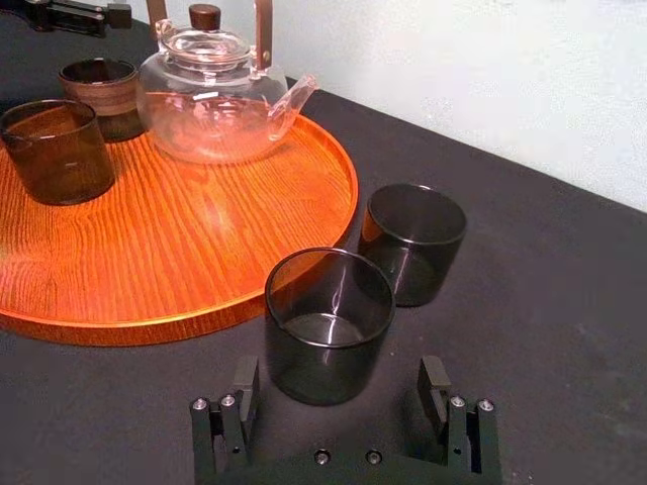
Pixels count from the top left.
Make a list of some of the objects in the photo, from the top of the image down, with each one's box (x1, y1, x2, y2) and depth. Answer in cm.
clear glass teapot: [137, 0, 317, 164]; 33.5 cm
dark glass cup: [59, 58, 144, 142]; 35.5 cm
dark glass cup: [0, 100, 115, 205]; 28.3 cm
orange wooden tray: [0, 116, 358, 346]; 28.7 cm
dark glass cup: [359, 184, 467, 306]; 29.8 cm
dark glass cup: [265, 249, 395, 405]; 25.5 cm

